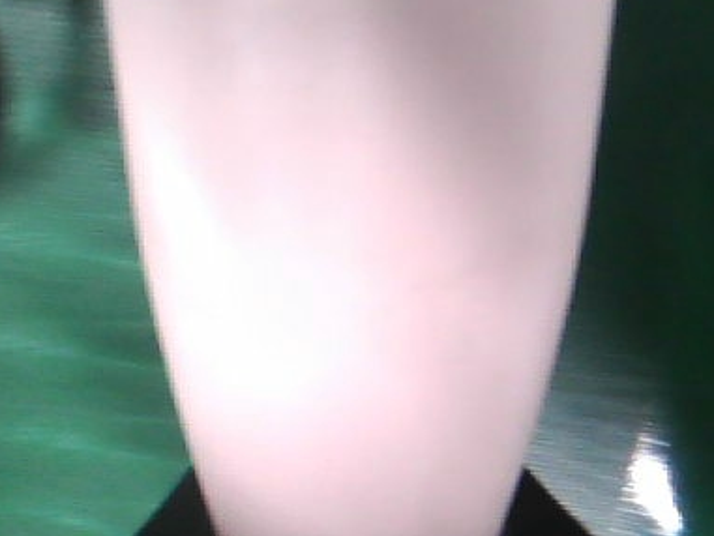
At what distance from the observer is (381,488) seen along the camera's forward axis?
0.312ft

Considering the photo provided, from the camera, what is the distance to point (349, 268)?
0.078 metres

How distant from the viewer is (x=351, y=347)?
0.081 metres

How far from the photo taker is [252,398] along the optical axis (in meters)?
0.084

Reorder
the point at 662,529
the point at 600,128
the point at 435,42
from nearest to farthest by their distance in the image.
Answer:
the point at 435,42 < the point at 600,128 < the point at 662,529

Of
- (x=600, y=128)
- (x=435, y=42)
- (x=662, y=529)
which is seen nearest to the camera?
(x=435, y=42)

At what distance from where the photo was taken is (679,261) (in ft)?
0.476

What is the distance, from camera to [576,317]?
0.150 m

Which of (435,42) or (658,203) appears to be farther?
(658,203)

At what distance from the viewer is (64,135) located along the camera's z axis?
0.147 metres

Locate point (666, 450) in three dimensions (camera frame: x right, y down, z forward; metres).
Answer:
(0.054, 0.032, 0.163)

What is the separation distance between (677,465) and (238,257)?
0.113 m

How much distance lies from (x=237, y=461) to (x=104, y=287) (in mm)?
79

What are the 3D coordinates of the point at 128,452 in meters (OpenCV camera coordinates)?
(-0.042, 0.034, 0.172)

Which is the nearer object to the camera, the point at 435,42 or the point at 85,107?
the point at 435,42

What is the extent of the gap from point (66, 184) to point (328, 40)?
0.091 meters

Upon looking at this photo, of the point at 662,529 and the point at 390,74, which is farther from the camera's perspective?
the point at 662,529

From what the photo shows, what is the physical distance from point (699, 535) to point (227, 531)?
0.116 metres

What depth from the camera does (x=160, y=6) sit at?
75 millimetres

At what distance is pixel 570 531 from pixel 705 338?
68 mm

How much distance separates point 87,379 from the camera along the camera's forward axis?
16.7 centimetres

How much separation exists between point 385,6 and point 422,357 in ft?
0.099

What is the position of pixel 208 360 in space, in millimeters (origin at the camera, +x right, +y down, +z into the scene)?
(-14, 9, 85)
